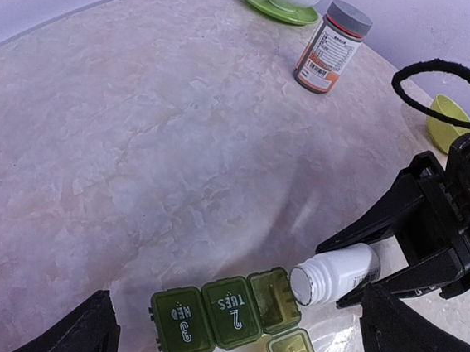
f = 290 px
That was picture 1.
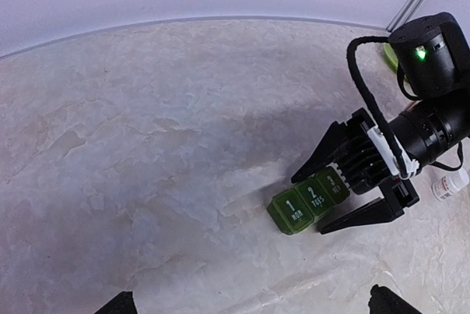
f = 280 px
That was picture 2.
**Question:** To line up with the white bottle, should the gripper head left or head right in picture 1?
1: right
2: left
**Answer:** 1

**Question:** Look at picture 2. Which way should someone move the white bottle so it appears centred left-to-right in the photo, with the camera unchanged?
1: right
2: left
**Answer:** 2

